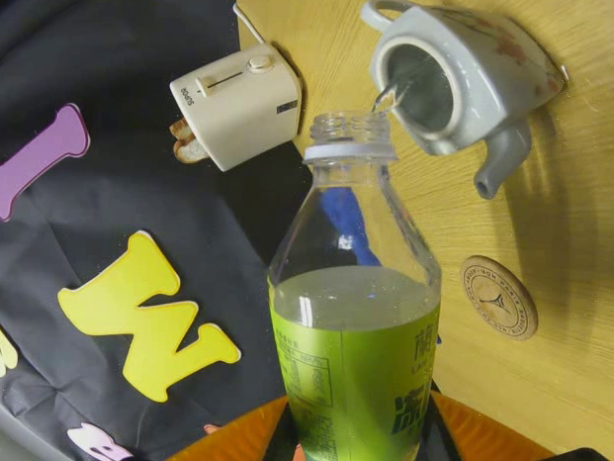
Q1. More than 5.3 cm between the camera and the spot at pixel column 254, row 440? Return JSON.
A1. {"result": true}

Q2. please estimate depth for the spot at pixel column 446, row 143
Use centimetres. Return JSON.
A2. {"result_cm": 12.4}

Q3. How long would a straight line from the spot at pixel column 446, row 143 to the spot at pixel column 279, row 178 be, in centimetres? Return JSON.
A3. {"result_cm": 45.4}

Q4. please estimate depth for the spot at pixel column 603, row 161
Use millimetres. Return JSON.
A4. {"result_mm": 111}

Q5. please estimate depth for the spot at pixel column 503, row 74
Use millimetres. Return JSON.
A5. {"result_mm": 85}

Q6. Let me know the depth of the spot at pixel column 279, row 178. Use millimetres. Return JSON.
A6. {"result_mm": 560}

